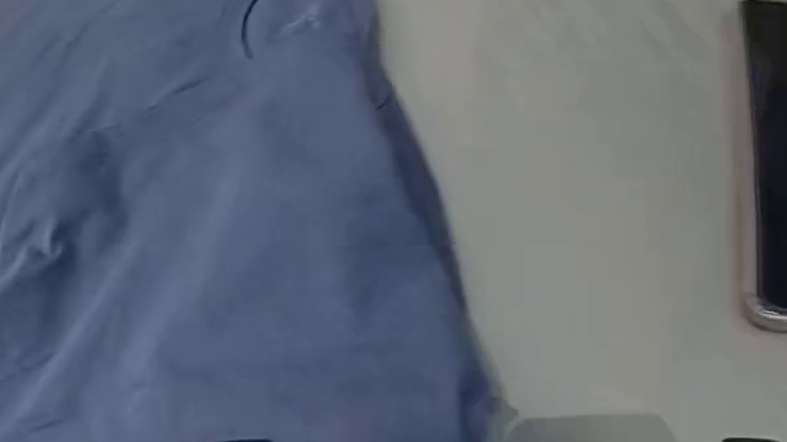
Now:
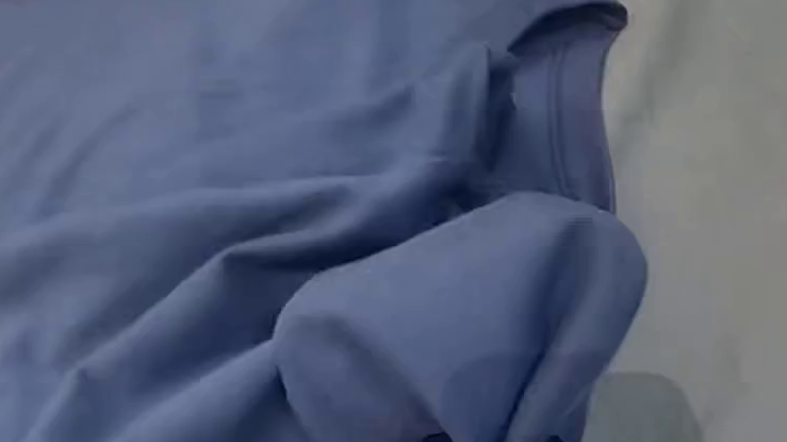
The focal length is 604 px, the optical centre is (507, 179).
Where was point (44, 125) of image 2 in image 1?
[49, 36]
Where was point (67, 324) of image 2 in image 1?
[84, 99]
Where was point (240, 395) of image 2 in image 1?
[182, 90]
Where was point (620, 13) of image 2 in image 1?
out of view
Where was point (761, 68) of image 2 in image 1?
out of view
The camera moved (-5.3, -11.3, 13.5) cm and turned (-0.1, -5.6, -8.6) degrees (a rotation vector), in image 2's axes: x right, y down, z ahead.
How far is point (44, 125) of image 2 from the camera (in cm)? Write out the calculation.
In image 1: (49, 36)
Lens distortion: too large to triangulate
Depth by eye ≈ 20.8 cm
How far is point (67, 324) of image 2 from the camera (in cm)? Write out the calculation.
In image 1: (84, 99)
Lens distortion: too large to triangulate
Depth by eye ≈ 14.2 cm
